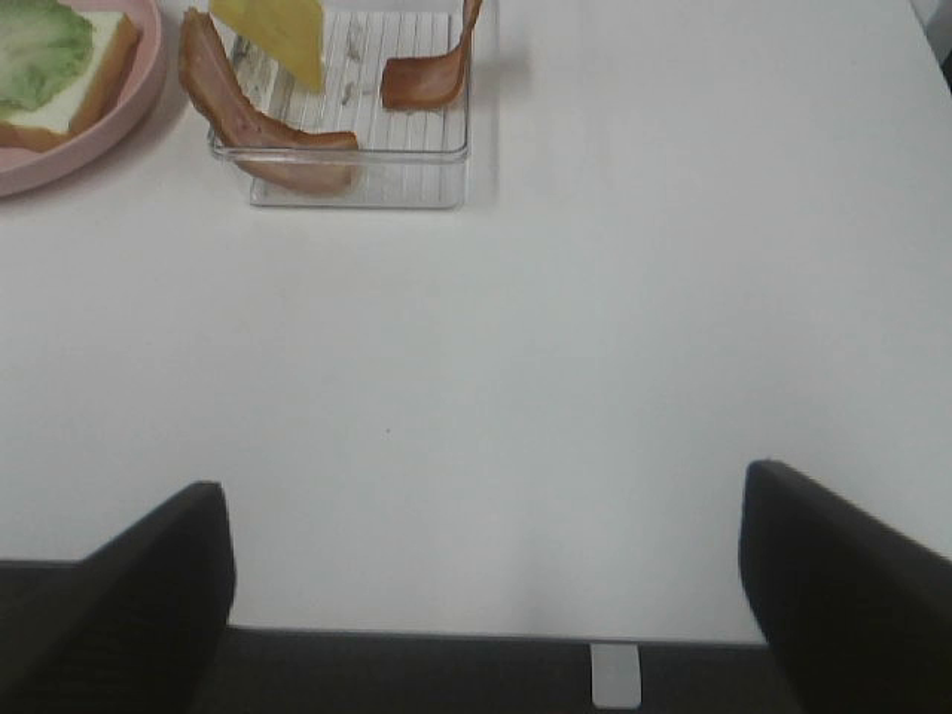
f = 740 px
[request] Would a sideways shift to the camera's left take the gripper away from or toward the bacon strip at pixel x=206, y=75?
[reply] toward
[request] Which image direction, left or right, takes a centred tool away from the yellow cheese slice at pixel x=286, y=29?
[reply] right
